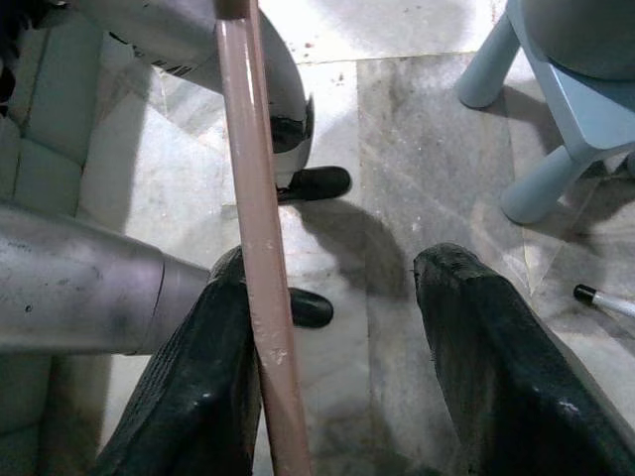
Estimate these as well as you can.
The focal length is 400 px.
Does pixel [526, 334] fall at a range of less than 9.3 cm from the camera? Yes
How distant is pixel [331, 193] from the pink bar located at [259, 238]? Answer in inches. Close to 28.5 in.
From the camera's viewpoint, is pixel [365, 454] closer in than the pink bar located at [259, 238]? No
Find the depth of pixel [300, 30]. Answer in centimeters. About 88.4 cm from the camera.
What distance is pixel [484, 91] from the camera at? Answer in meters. Close to 0.739 m.
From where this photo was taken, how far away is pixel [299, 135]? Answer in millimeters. Around 460 mm.
